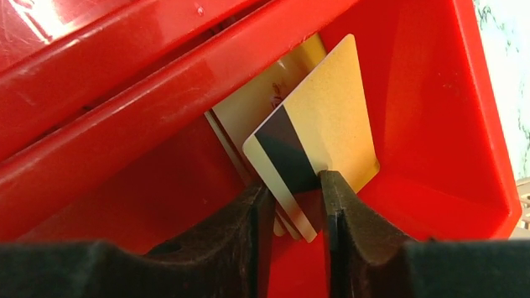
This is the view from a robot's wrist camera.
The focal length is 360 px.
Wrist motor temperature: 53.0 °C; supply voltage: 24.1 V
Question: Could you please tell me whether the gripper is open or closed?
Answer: Partly open

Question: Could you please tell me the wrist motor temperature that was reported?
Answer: The wrist motor temperature is 53.0 °C.

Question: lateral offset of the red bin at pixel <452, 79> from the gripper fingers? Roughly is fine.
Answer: right by 52 millimetres

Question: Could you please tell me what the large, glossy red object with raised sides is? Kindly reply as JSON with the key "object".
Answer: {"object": "bin"}

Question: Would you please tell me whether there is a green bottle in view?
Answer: No

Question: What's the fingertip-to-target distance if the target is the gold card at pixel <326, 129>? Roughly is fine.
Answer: 22 millimetres

